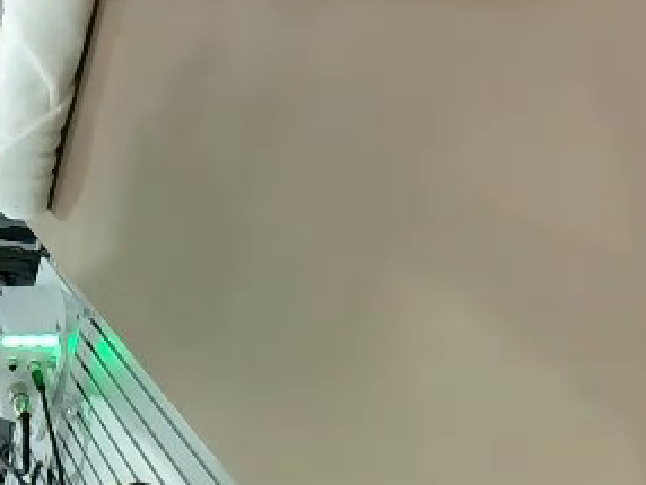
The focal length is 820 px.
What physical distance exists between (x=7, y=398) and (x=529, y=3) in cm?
94.0

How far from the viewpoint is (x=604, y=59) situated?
241 mm

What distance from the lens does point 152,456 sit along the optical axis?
2.610 ft

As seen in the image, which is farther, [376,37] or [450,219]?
[376,37]

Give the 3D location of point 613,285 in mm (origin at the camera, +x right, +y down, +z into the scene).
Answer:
(84, 11, 227)

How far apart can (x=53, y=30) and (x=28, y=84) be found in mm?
51

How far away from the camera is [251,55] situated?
1.412 ft

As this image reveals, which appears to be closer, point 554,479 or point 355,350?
point 554,479

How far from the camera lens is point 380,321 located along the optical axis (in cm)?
31.1

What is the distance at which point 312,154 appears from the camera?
0.37 metres

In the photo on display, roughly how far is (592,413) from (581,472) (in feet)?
0.06

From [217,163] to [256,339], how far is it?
0.367 feet

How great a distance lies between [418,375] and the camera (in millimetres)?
289

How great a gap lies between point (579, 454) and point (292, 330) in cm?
16.2

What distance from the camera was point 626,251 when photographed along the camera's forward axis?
22.5 centimetres

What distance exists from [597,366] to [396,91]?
146 mm

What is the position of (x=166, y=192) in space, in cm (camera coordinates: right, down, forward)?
(-9.6, -3.2, 50.0)

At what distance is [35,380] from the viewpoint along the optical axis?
1.02 meters

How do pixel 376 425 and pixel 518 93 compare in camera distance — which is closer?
pixel 518 93

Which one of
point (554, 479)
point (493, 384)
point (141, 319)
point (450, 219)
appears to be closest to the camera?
point (554, 479)

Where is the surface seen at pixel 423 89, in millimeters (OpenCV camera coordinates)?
(39, -59, 311)

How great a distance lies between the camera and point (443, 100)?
301mm

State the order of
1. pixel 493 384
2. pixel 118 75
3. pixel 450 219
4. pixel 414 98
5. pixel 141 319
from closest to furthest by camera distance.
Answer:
pixel 493 384 < pixel 450 219 < pixel 414 98 < pixel 141 319 < pixel 118 75
